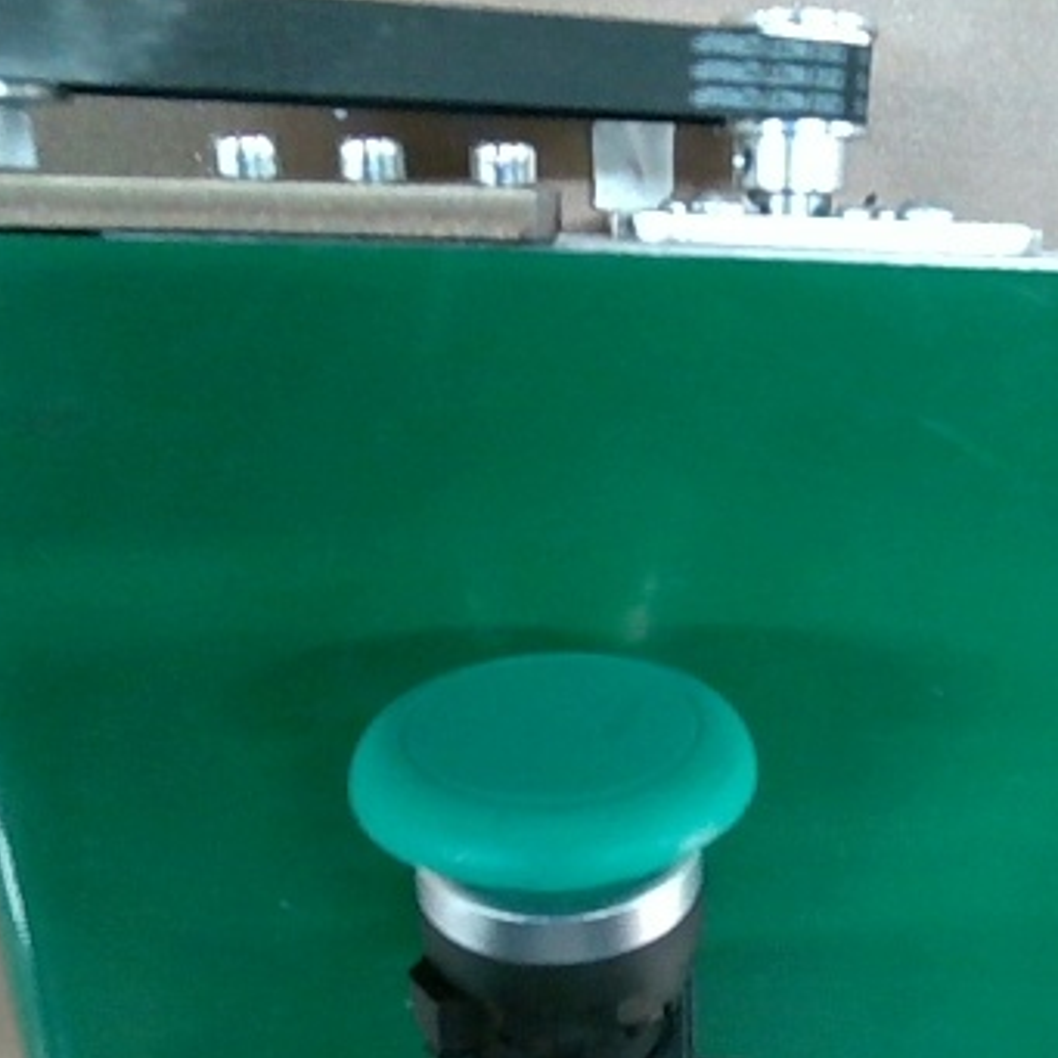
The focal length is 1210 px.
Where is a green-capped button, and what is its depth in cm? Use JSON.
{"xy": [560, 774], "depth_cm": 12.6}
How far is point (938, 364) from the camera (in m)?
0.139
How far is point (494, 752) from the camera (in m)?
0.130
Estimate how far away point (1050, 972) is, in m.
0.171
